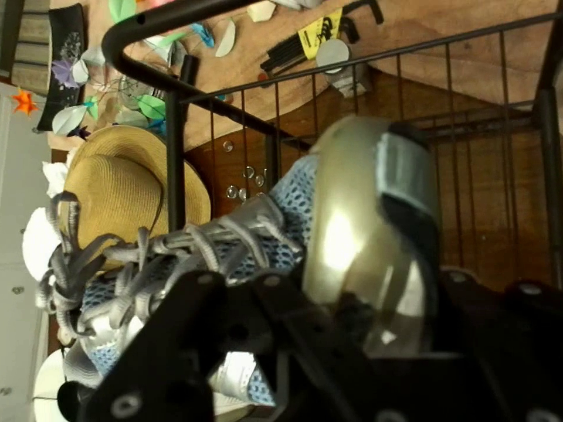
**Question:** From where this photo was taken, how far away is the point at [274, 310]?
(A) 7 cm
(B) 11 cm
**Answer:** (B) 11 cm

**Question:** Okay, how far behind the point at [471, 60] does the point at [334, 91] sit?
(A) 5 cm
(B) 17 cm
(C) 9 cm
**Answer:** (C) 9 cm

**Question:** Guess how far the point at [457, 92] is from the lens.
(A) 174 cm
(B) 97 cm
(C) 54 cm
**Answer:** (C) 54 cm

